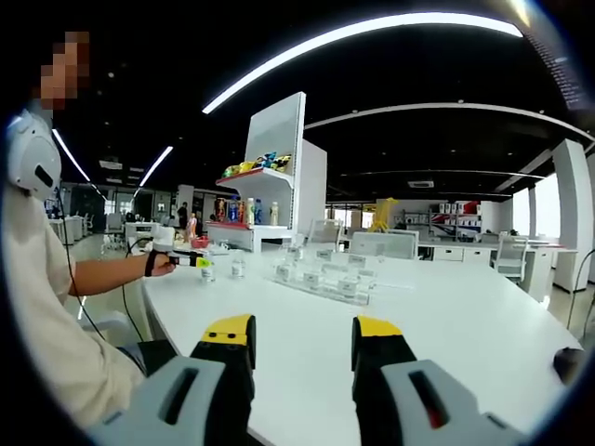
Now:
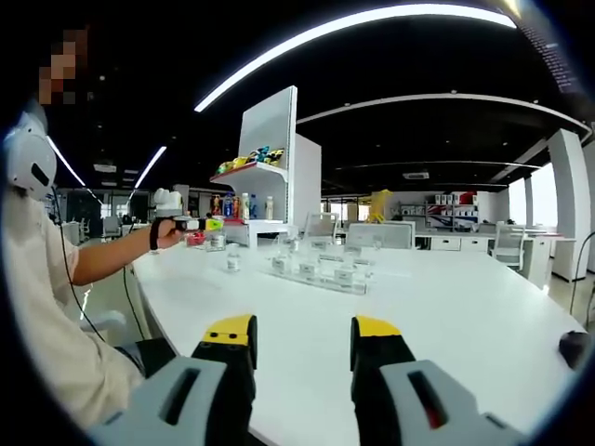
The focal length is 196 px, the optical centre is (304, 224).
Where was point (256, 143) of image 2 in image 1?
[263, 148]
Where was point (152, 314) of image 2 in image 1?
[155, 316]
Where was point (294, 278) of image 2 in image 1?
[298, 286]
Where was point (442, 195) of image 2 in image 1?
[446, 204]
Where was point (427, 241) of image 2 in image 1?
[429, 250]
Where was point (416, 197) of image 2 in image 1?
[420, 205]
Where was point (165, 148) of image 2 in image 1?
[171, 148]
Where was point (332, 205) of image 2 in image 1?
[336, 212]
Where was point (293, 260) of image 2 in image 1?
[297, 268]
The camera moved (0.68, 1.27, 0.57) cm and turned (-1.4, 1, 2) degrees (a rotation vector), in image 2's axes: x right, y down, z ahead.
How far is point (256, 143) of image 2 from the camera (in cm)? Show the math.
In image 1: (263, 148)
Lens distortion: too large to triangulate
Depth ≈ 165.1 cm
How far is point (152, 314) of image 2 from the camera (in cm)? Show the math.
In image 1: (155, 316)
Lens distortion: too large to triangulate
Depth ≈ 26.8 cm
